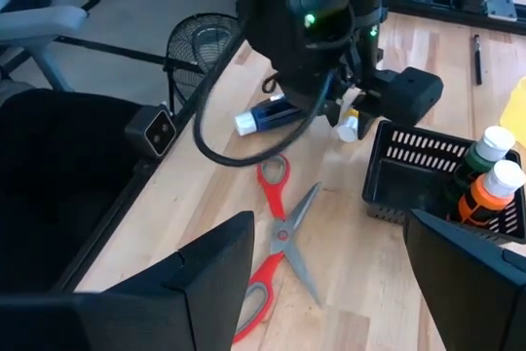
wrist view, how much up or down to line the jaws with the red-handled scissors at pixel (283,248)?
12.7 cm down

Quick check: fingertips to the orange bottle at pixel (489,195), along the approach axis, how far?
15.8 cm

In which lateral direction, left or right, does the white cap at pixel (507,178) sit relative to the gripper?
right

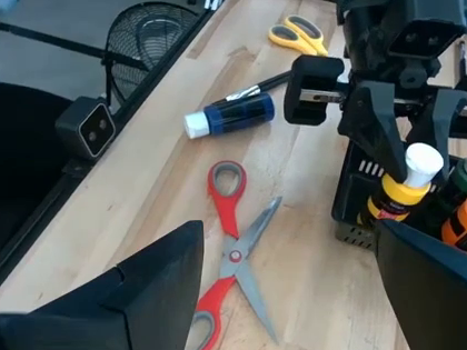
wrist view, how much up or down to line the jaws with the red-handled scissors at pixel (235,270)?
12.7 cm down

Quick check: fingertips to the yellow paint bottle at pixel (397,197), along the approach axis, how far?
15.7 cm

In which lateral direction, left or right, does the red-handled scissors at pixel (235,270) sit relative to the gripper?
left

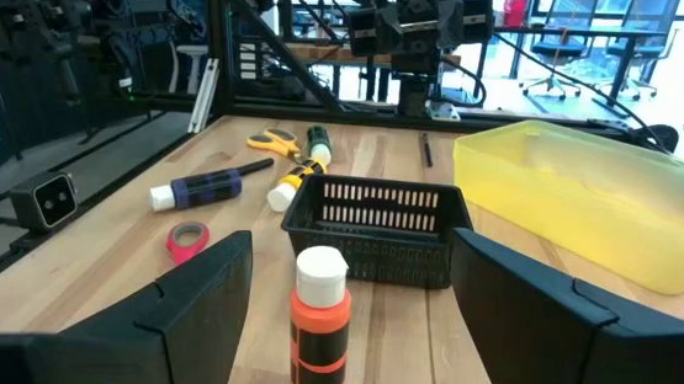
Quick check: fingertips to the black basket at pixel (387,220), along the approach axis, how far?
27.7 cm

In which lateral direction, left or right, does the white cap at pixel (163,198) sit relative to the gripper?
left

